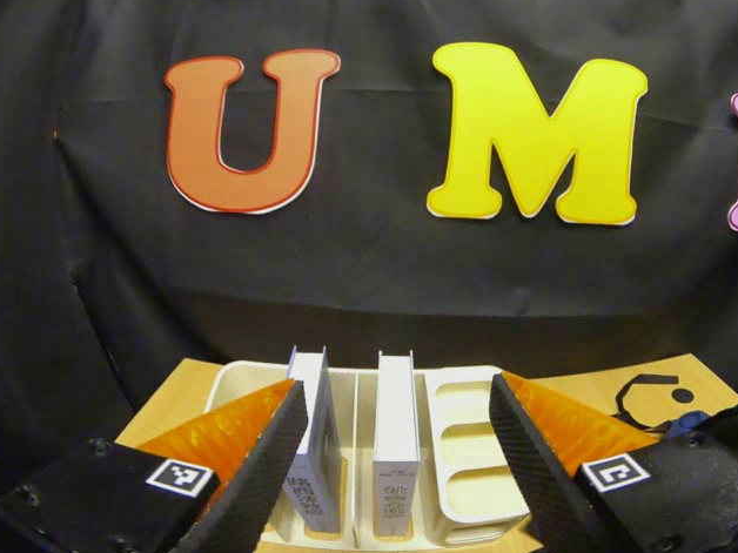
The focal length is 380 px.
Is the distance from the camera to the surface at 601,233 smaller than the distance from the camera to the white bookshelf at 469,454? Return a boolean.
false

Is the distance from the camera to the surface at 510,174 smaller than the distance from the camera to the surface at 225,243? Return a boolean.
true

Is the distance from the camera to the surface at 413,345 smaller than the distance from the camera to the surface at 409,119? Return a boolean.
false

Guess how far the surface at 400,240 is from the lens.
approx. 518 millimetres

Estimate how far from the lens the surface at 677,210 is.
approx. 440 millimetres

